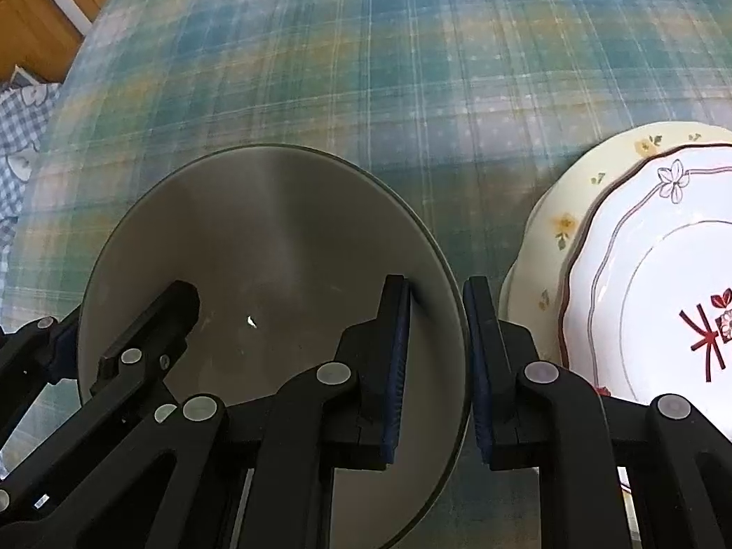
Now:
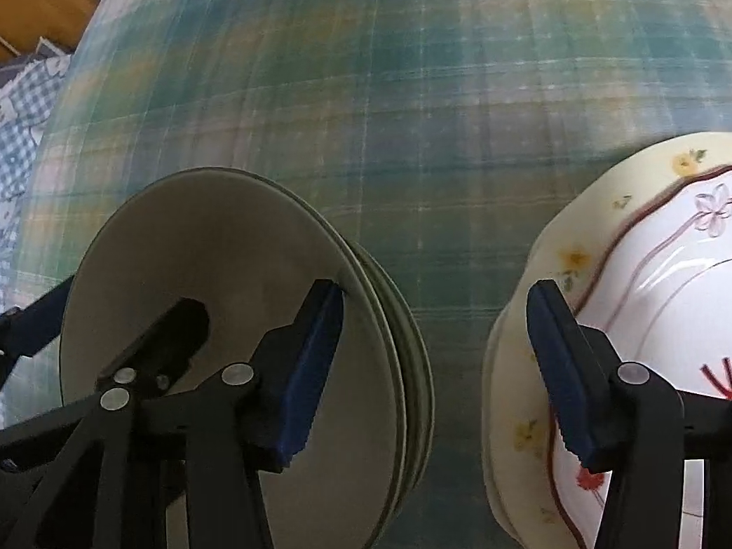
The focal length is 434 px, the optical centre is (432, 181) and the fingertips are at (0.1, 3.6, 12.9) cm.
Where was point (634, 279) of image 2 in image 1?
[614, 239]
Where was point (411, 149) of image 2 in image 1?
[412, 152]
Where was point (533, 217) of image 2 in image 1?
[522, 202]
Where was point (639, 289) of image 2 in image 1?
[619, 248]
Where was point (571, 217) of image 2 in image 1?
[556, 194]
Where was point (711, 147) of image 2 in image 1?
[666, 133]
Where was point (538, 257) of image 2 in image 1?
[534, 228]
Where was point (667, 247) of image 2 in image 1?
[638, 211]
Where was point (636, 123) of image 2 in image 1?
[602, 122]
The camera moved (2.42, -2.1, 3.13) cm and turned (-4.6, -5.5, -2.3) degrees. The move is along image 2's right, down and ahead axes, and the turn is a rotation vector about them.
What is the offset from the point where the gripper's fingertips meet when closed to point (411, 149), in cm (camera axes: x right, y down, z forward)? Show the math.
Same point in image 1: (412, 152)
Lens distortion: small
Without the rotation = (412, 152) rotated by (4.6, 5.5, 2.3) degrees = (456, 117)
Disparity in x = 456 - 411 = 45 px
Pixels from centre = 456 - 432 = 24 px
Depth = (focal length * move right - pixels from centre * move ahead) / disparity = (434 * 2.42 - 24 * 3.13) / 45 = (1050.28 - 75.12) / 45 = 975.16 / 45 = 21.7 cm
Right of the camera = (x - centre x) * depth / focal length = (411 - 432) * 21.7 / 434 = -1.1 cm
Down from the camera = (y - centre y) * depth / focal length = (149 - 181) * 21.7 / 434 = -1.6 cm
Offset = (right, down, depth) - fingertips = (-1.1, -1.6, 21.7) - (0.1, 3.6, 12.9) = (-1.2, -5.2, 8.8) cm
If I closed now, would that point be between the fingertips? no
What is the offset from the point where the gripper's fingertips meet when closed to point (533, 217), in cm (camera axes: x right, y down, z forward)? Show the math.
Same point in image 1: (522, 202)
Lens distortion: small
Without the rotation = (522, 202) rotated by (4.6, 5.5, 2.3) degrees = (566, 172)
Disparity in y = 172 - 217 = -45 px
Pixels from centre = 172 - 181 = -9 px
Depth = (focal length * move down - pixels from centre * move ahead) / disparity = (434 * (-2.1) - (-9) * 3.13) / (-45) = (-911.4 - (-28.17)) / (-45) = -883.23 / (-45) = 19.6 cm
Right of the camera ~ 4.7 cm
Down from the camera ~ 1.7 cm
Offset = (right, down, depth) - fingertips = (4.7, 1.7, 19.6) - (0.1, 3.6, 12.9) = (4.6, -1.9, 6.7) cm
If I closed now, would that point be between the fingertips? no
